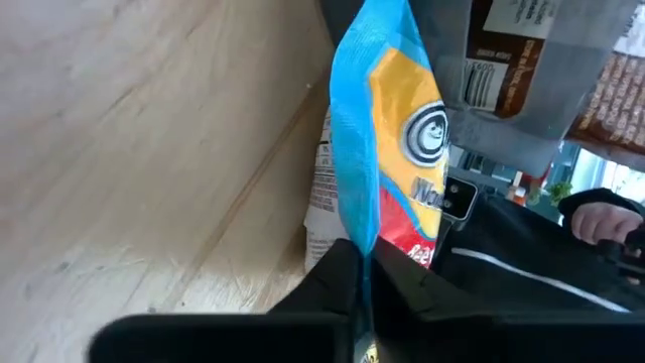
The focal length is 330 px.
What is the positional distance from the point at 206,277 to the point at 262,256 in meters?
0.024

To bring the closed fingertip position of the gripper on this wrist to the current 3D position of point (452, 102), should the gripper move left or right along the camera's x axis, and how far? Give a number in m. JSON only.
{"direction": "right", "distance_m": 0.039}

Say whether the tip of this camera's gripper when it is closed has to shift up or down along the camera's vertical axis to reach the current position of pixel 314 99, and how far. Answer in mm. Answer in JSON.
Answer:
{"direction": "up", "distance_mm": 49}

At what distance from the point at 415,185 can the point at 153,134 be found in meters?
0.080

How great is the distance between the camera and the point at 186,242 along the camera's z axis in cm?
8.6

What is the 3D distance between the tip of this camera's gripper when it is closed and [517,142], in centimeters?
7.5

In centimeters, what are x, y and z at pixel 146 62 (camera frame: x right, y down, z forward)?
(-3.4, -2.4, 6.2)

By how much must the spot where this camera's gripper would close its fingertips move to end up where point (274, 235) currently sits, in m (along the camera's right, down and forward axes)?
(-0.029, -0.001, 0.010)

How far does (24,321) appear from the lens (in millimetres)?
60

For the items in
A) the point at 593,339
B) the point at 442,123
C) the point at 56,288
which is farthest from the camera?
the point at 442,123

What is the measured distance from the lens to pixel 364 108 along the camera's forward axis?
92 millimetres

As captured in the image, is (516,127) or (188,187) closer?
(188,187)

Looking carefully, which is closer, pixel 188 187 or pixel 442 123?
pixel 188 187

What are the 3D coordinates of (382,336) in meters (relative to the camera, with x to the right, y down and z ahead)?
(0.014, 0.036, 0.078)

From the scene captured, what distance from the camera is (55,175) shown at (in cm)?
5.6

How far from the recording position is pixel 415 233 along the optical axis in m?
0.115

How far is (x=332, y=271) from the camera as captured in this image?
7.4cm

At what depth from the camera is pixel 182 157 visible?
0.076 meters

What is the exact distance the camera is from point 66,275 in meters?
0.064

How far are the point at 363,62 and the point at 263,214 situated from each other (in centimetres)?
5.7

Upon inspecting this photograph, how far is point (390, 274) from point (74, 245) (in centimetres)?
6.5

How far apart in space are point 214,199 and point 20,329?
0.045 meters

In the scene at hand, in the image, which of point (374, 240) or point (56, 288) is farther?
point (374, 240)

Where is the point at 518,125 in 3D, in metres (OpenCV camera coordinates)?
(0.072, -0.022, 0.121)

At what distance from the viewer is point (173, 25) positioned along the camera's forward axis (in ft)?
0.210

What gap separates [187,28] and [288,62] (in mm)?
35

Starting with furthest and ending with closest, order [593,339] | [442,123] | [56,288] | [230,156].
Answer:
[442,123], [230,156], [56,288], [593,339]
